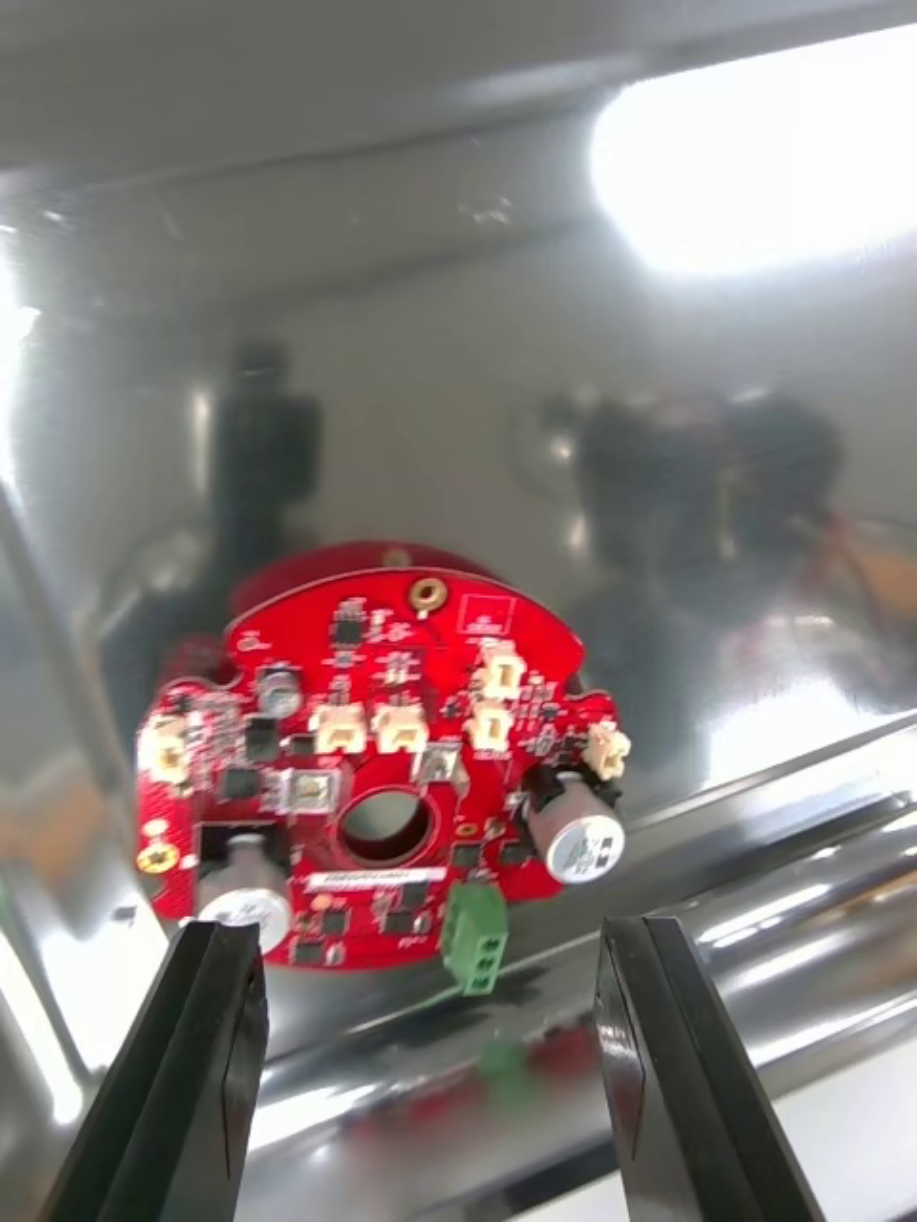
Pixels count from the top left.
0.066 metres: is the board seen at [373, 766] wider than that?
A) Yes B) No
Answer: A
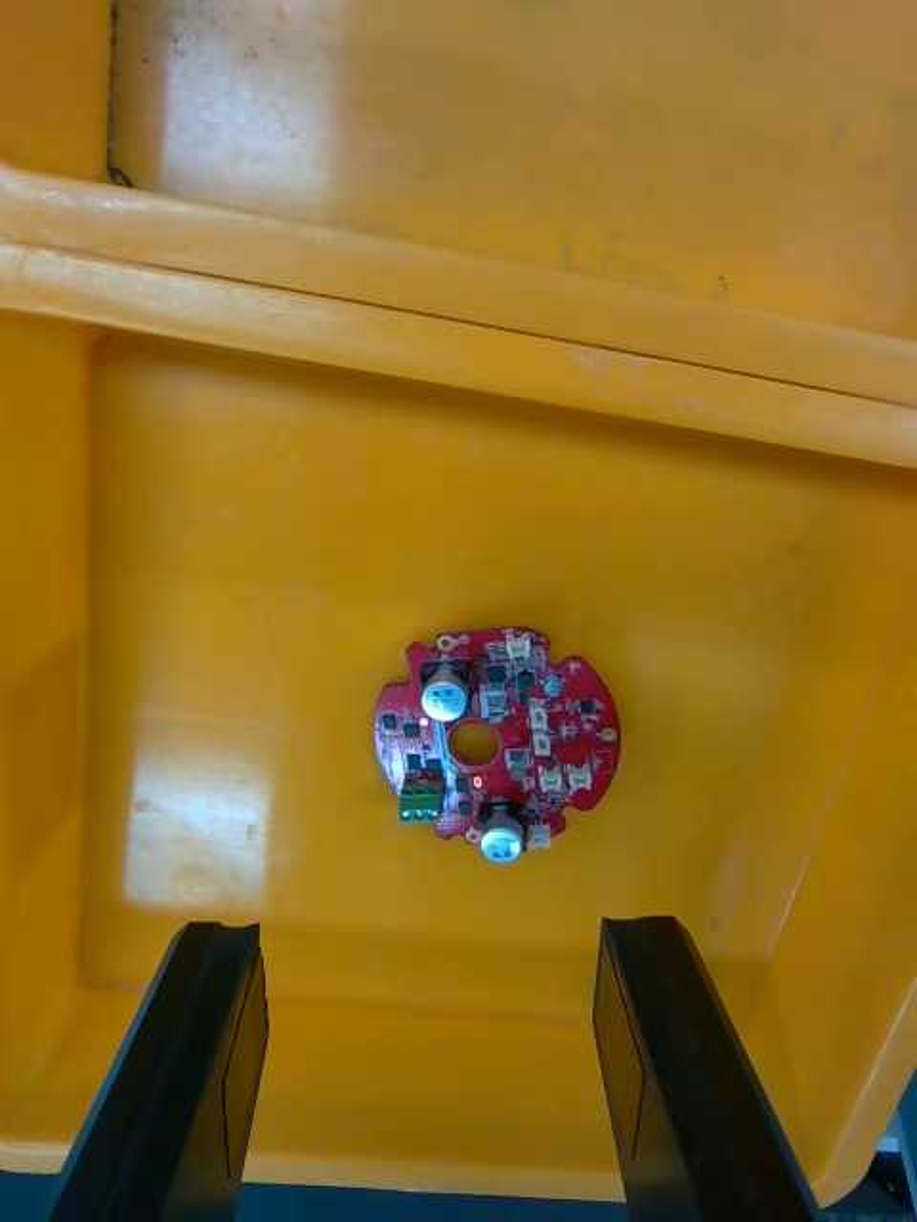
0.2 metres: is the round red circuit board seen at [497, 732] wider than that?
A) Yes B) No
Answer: B
